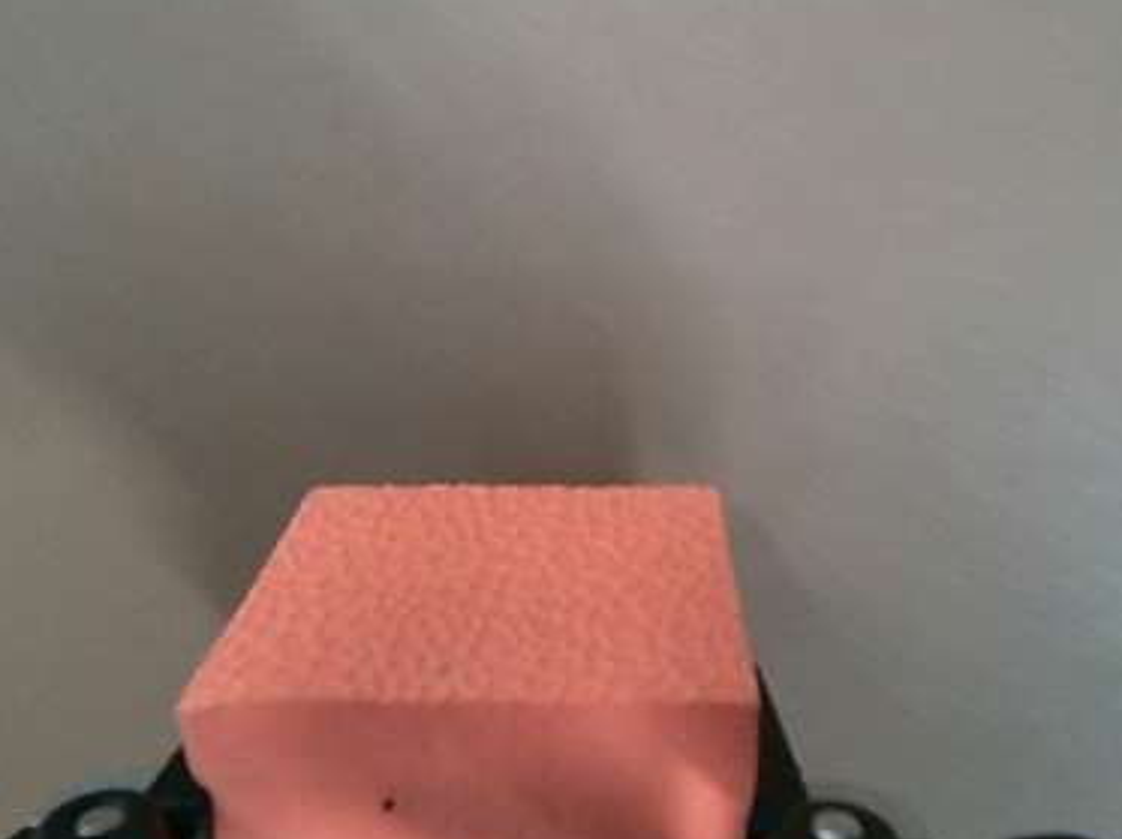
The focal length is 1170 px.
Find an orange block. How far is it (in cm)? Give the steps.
Location: (467, 723)
Opposite edges: (188, 754), (753, 754)
Span in pixels = 753 - 188 = 565 px
Real span ~ 5.7 cm
Distance = focal length * real span / span in pixels = 1170 * 5.7 / 565 = 11.8 cm
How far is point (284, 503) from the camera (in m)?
0.206
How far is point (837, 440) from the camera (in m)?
0.194
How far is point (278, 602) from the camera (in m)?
0.132
